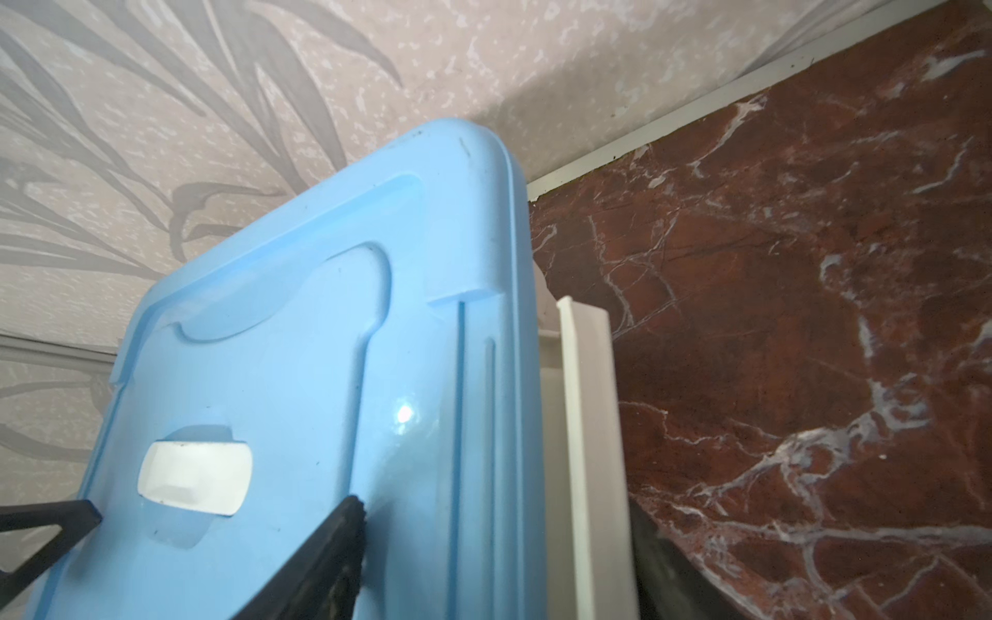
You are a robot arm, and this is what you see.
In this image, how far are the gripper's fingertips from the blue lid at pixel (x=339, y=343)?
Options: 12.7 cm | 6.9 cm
6.9 cm
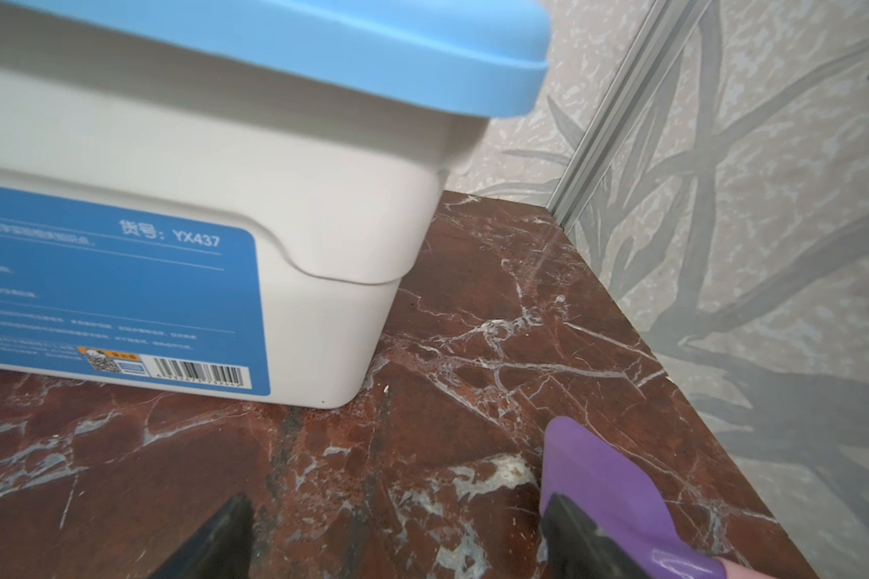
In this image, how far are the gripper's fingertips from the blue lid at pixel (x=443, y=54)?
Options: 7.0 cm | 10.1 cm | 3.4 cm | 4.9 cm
10.1 cm
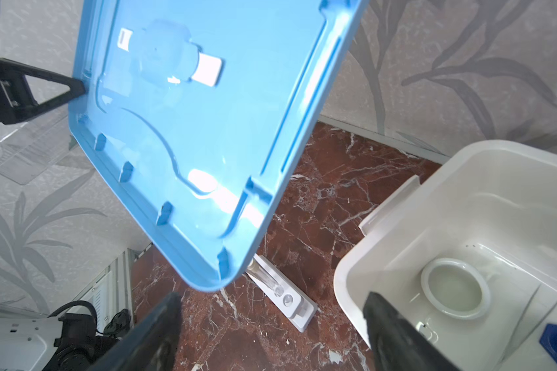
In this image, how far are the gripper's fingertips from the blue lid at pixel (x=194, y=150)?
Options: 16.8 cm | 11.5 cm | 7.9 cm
11.5 cm
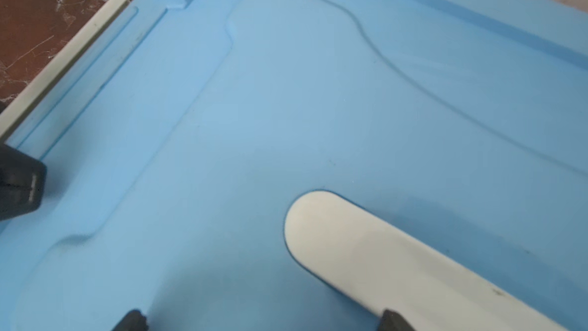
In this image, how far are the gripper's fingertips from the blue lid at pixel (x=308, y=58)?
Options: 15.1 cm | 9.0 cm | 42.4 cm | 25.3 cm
9.0 cm
